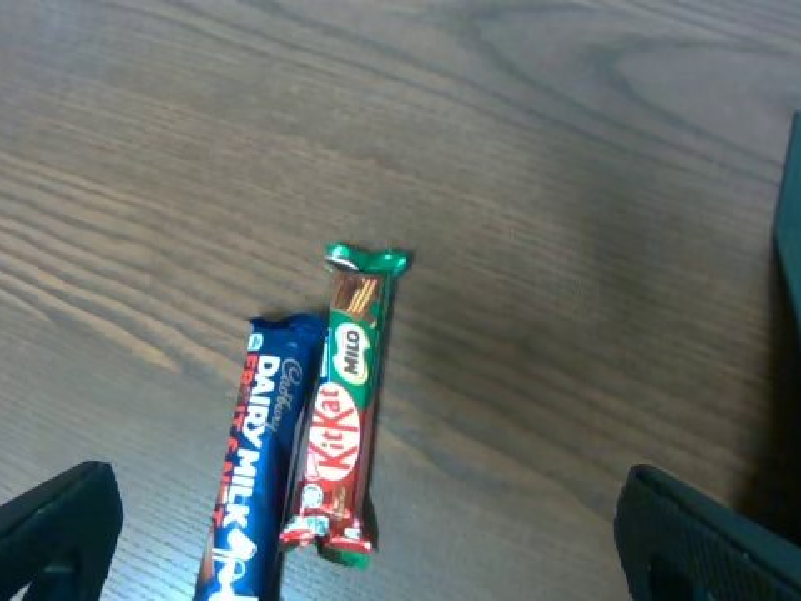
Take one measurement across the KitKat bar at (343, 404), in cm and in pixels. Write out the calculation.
Physical span ≈ 13.7 cm
Edge pixels: (324, 555), (363, 252)
Span in the image = √((363 - 324)² + (555 - 252)²) = 305 px
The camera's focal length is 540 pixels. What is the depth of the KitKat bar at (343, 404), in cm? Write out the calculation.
Depth = focal length × physical span / span in the image = 540 × 13.7 / 305 = 24.3 cm
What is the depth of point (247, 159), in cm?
30.4
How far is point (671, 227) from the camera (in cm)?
27.7
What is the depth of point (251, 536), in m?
0.223
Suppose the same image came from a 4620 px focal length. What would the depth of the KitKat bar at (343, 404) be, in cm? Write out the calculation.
Depth = focal length × physical span / span in the image = 4620 × 13.7 / 305 = 207.5 cm
